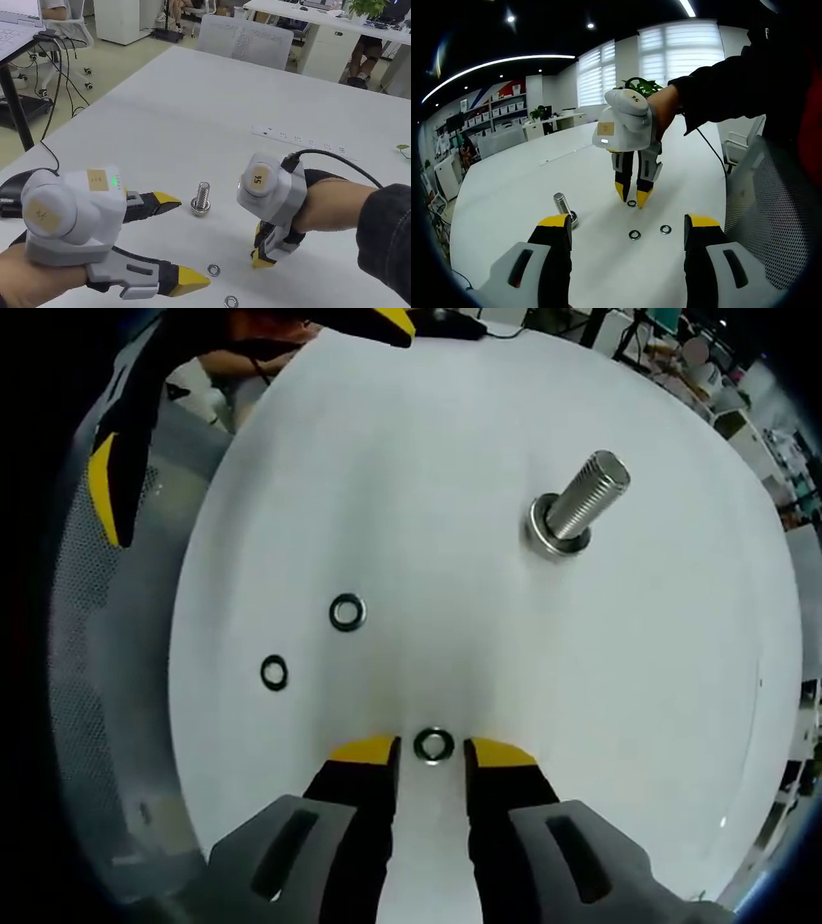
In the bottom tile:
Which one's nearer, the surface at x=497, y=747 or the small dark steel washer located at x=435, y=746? the surface at x=497, y=747
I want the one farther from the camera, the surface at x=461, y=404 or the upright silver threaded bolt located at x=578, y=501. the surface at x=461, y=404
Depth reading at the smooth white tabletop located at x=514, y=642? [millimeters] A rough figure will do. 127 millimetres
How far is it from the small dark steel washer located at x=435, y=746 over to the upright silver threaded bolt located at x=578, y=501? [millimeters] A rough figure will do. 127 millimetres
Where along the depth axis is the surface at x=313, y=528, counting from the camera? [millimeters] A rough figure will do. 139 millimetres
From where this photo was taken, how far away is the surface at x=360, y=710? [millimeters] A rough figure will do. 125 millimetres
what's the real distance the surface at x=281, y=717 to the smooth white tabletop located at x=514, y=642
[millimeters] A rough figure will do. 126 millimetres
